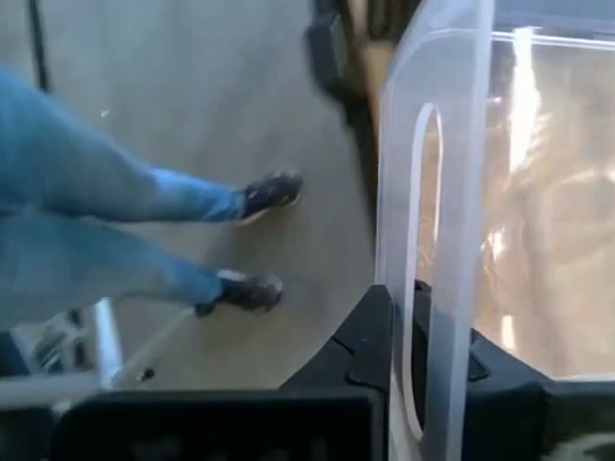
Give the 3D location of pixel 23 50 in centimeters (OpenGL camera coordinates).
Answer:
(-125.1, 79.9, -198.4)

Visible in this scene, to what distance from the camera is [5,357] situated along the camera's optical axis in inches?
37.84

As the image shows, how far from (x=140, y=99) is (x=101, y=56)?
283 millimetres

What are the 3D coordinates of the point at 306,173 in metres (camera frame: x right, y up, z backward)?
(0.002, 0.170, -1.252)

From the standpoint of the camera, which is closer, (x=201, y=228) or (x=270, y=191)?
(x=270, y=191)

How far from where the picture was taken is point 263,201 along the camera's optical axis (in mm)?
1254

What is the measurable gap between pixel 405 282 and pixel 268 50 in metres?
1.380

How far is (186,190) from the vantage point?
3.300 feet

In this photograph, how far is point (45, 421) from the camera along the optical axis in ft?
3.003

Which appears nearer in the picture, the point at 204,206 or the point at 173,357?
the point at 204,206

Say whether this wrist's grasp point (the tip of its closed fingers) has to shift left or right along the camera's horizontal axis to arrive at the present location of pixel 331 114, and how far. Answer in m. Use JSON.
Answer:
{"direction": "right", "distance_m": 0.050}

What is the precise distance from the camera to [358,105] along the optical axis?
319mm

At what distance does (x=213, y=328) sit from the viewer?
1.374 m

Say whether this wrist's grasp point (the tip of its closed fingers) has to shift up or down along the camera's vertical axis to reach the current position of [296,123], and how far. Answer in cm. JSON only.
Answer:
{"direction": "up", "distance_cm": 34.5}

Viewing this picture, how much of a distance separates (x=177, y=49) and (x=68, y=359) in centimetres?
105.4

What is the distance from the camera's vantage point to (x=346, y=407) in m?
0.034

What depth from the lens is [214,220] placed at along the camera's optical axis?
1.165 metres

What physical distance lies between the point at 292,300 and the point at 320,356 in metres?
1.196

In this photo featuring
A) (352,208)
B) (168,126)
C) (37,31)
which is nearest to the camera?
(352,208)

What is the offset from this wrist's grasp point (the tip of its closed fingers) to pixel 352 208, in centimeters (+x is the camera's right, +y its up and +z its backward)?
(10.9, 8.2, -107.0)

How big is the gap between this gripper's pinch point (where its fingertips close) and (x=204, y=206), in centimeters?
101.4

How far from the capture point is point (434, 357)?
0.069 meters

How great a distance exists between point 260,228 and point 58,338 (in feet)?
1.984

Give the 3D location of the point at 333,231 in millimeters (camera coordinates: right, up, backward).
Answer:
(79, -2, -1200)

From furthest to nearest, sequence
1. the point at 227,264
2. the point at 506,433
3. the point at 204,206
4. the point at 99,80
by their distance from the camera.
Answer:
the point at 99,80 → the point at 227,264 → the point at 204,206 → the point at 506,433

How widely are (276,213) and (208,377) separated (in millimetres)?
577

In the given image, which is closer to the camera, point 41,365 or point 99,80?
point 41,365
